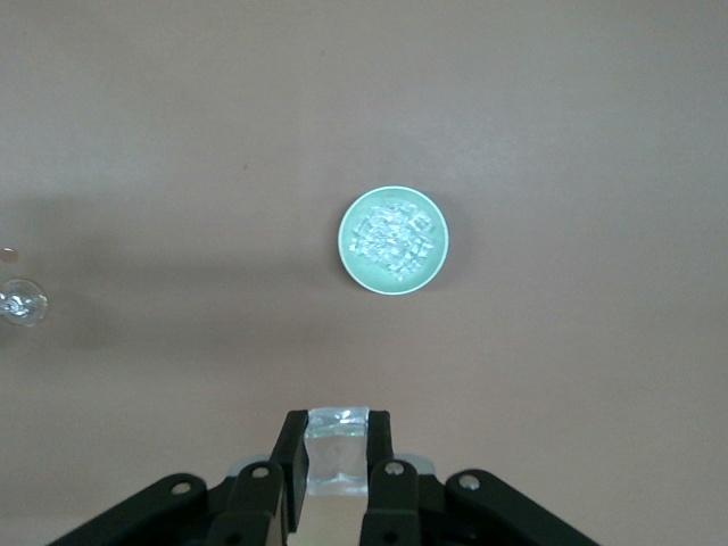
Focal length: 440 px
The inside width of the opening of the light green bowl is 12.7 cm.
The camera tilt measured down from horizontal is 80 degrees.
